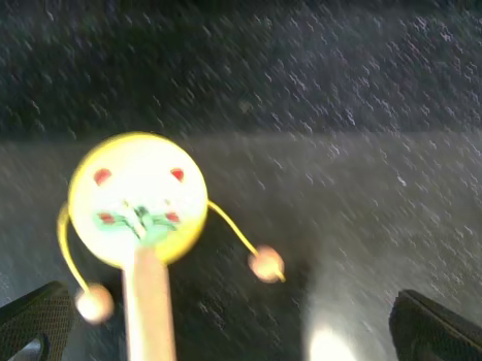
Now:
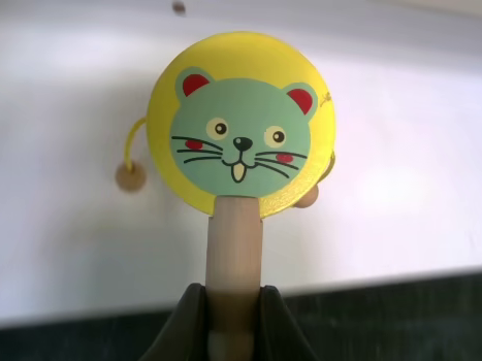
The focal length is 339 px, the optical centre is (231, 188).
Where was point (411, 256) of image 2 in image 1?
out of view
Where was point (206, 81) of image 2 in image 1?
moved
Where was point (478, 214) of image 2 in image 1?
out of view
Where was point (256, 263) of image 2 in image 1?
moved
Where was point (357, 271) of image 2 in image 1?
out of view
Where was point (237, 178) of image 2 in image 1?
moved
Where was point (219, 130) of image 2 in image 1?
moved
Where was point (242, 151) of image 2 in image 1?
moved
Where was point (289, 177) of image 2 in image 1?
moved
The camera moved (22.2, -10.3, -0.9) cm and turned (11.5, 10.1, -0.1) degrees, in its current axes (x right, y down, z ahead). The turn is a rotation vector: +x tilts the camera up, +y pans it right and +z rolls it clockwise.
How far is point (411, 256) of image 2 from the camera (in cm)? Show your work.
In image 1: out of view, so can't triangulate
Depth by eye ≈ 18.0 cm
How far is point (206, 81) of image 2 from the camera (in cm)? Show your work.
In image 1: it moved, so can't triangulate
Depth by eye ≈ 8.8 cm
